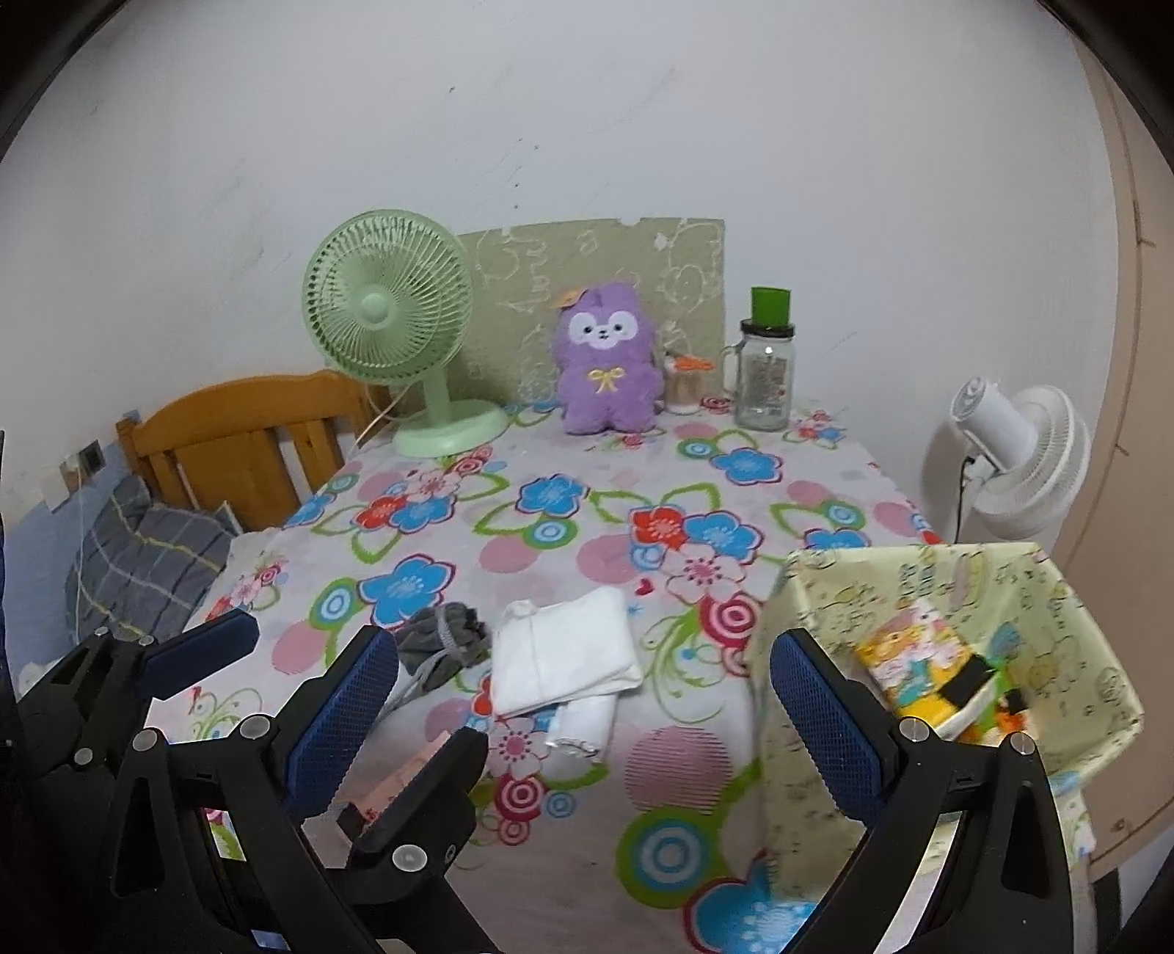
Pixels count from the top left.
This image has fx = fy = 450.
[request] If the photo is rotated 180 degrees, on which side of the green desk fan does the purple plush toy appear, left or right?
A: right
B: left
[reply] B
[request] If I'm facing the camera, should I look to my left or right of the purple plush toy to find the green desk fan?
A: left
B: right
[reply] B
